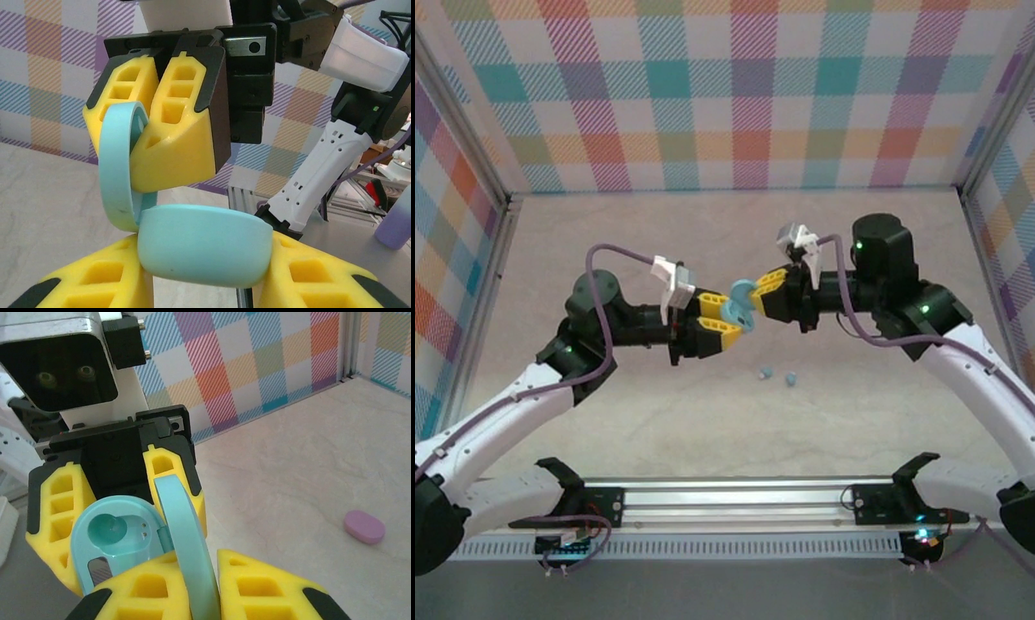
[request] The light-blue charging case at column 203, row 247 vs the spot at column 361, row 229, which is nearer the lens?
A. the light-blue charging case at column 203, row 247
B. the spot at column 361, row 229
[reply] A
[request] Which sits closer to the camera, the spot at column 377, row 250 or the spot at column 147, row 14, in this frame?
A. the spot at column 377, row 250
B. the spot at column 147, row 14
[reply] B
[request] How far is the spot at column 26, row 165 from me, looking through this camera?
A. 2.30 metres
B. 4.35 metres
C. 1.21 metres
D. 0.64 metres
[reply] D
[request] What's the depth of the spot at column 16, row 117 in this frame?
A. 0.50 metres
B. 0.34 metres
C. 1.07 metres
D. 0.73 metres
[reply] D
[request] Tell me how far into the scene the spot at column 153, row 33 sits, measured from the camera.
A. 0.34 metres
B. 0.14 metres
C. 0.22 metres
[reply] B
